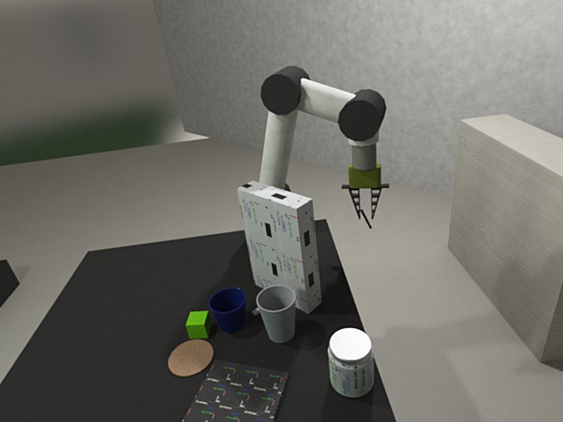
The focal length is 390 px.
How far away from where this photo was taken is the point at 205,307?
40.50 inches

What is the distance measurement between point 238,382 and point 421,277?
171.5 cm

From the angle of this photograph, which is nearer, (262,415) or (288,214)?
(262,415)

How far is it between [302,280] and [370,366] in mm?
258

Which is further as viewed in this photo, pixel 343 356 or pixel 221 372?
pixel 221 372

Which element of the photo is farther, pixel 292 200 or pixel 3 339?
pixel 3 339

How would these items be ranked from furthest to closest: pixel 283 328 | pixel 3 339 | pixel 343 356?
1. pixel 3 339
2. pixel 283 328
3. pixel 343 356

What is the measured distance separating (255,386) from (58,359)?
1.641 ft

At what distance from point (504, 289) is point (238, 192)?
156.9 cm

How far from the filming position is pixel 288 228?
868 millimetres

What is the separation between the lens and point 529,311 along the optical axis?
170.6cm

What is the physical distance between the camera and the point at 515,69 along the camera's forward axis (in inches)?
93.78

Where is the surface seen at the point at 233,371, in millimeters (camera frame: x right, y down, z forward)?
(-101, 340, 825)

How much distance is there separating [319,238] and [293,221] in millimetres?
427

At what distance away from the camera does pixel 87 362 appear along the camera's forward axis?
90.7 centimetres

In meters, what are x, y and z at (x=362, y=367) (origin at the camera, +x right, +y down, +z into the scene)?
(0.147, 0.285, 0.708)

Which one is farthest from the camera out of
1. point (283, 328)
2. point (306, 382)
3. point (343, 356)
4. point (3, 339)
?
point (3, 339)

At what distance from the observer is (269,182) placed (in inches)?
45.21

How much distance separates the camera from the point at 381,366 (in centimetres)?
176.2

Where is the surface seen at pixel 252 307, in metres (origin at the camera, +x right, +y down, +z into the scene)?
(-0.074, 0.249, 1.007)

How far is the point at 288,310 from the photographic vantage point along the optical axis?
0.839 m

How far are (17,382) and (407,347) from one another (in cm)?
154.9

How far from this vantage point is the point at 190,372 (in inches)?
33.17
